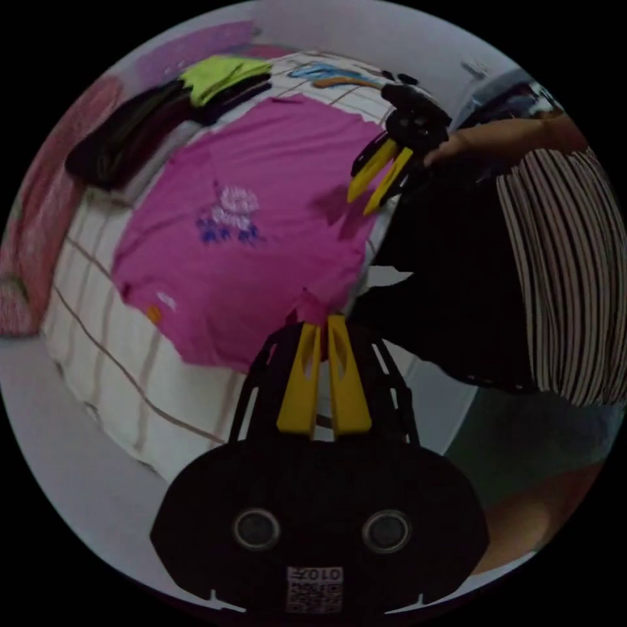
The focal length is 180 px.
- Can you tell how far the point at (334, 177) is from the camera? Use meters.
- 0.361 meters.
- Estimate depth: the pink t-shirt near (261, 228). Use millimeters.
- 333 millimeters.
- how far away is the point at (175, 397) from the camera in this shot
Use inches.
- 11.9 inches.
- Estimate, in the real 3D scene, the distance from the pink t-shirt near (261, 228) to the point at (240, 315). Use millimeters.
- 179 millimeters.
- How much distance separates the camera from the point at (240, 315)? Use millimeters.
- 328 millimeters.
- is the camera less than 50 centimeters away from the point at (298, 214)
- Yes.
